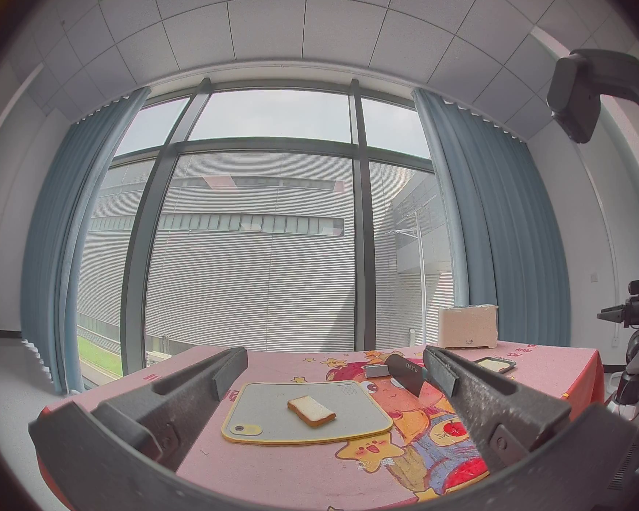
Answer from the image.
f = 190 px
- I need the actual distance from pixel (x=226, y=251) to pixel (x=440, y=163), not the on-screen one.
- 1553 millimetres
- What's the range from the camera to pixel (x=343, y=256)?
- 1118 millimetres
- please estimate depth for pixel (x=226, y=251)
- 1077 millimetres
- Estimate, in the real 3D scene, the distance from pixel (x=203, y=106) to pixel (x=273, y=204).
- 1377 millimetres
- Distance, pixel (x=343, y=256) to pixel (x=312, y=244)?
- 200 millimetres
